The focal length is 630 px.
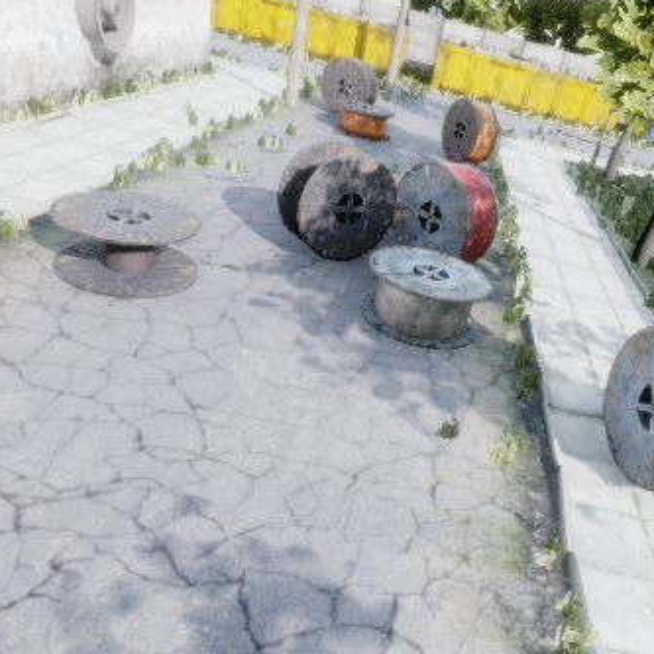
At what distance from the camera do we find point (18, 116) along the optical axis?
54.3 feet

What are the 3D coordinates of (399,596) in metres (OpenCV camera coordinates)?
(0.70, 2.51, 5.64)

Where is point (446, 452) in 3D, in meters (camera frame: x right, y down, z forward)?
(1.53, 1.59, 7.63)

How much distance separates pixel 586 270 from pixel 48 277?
449 inches

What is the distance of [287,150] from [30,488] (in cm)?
1472

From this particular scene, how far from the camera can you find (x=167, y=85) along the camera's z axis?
23450mm

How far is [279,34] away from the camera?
40.3 metres

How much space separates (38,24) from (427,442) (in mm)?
15338

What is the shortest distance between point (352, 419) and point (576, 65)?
44.1 m

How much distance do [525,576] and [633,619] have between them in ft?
3.70

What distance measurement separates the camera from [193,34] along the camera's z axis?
86.3 ft

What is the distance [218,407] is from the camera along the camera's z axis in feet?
25.7

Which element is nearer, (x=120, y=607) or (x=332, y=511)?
(x=120, y=607)

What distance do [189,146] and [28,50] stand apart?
414 centimetres

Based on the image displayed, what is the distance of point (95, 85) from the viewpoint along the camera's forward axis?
801 inches

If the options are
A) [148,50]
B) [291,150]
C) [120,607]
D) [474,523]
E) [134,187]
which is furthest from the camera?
[148,50]

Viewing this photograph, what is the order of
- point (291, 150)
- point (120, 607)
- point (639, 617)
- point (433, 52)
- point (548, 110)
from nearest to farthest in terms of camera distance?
point (120, 607) → point (639, 617) → point (291, 150) → point (548, 110) → point (433, 52)

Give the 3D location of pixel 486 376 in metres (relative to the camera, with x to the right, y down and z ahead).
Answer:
(2.51, 0.78, 9.45)

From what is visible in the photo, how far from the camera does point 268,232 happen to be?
1319 centimetres

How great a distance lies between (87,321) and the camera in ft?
30.0

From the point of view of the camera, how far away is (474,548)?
246 inches

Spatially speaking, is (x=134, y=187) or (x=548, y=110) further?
(x=548, y=110)

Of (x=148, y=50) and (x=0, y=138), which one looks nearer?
(x=0, y=138)
